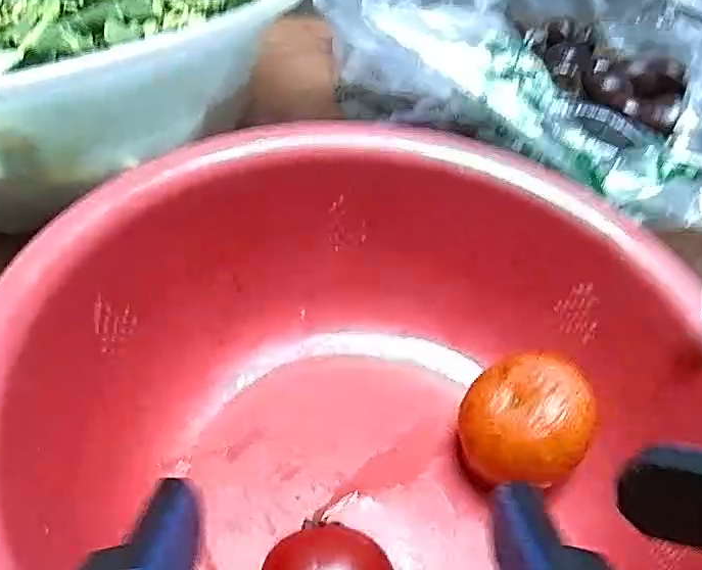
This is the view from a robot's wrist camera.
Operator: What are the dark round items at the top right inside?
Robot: A clear plastic bag
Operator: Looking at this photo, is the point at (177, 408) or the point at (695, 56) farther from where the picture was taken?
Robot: point at (695, 56)
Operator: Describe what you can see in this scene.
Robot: A large red bowl fills most of the view, holding an orange round fruit and a shiny red one that looks like a tomato. Behind it are a pale container with chopped greens and a clear plastic bag with dark round items inside. Dark gripper fingers show along the bottom edge.
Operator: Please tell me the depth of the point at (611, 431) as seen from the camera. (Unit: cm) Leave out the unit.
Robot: 16.5
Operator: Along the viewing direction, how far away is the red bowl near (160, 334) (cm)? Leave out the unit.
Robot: 16.8
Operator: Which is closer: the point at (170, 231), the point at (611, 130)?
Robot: point at (170, 231)
